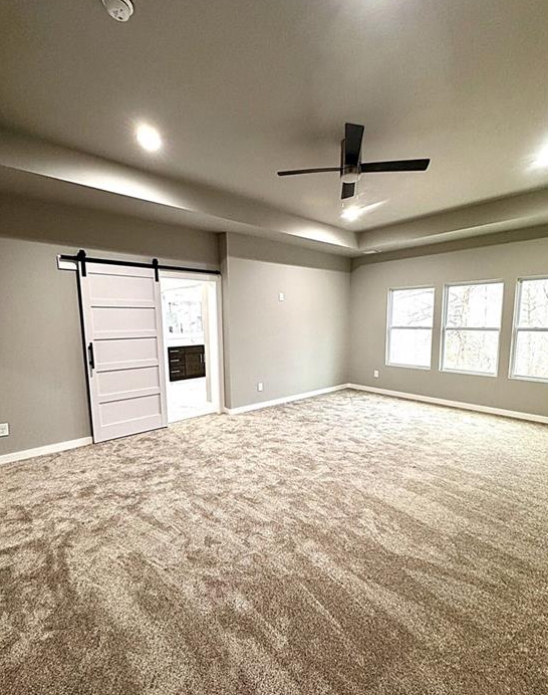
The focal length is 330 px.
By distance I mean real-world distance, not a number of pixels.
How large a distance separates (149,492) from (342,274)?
513cm

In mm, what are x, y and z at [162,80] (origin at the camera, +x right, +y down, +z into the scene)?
(-707, -1695, 2087)

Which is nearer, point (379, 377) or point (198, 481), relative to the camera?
point (198, 481)

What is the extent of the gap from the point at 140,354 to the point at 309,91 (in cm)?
333

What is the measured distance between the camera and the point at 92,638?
1.54 meters

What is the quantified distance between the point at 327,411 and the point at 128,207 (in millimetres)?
3811

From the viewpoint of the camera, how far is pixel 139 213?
151 inches

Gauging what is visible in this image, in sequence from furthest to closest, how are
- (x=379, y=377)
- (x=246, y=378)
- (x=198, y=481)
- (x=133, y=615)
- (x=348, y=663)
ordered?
(x=379, y=377)
(x=246, y=378)
(x=198, y=481)
(x=133, y=615)
(x=348, y=663)

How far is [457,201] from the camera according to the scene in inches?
165

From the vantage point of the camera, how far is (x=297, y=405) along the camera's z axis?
5.50m

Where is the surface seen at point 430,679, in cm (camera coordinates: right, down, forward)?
(63, 133, 131)

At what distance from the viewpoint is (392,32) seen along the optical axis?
1.71m

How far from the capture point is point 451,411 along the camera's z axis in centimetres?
501

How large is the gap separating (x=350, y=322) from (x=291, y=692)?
5920 millimetres

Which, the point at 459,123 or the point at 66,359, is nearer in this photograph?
the point at 459,123

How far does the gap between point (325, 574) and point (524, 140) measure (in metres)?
3.68

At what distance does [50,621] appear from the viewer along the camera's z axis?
164 cm

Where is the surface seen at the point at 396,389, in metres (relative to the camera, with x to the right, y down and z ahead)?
(2.28, 0.77, 5.98)

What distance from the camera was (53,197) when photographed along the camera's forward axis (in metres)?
3.35

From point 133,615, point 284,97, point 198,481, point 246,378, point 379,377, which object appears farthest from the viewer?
point 379,377

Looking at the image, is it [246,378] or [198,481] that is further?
[246,378]

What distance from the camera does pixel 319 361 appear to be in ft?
20.4

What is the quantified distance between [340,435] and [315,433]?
0.31 meters
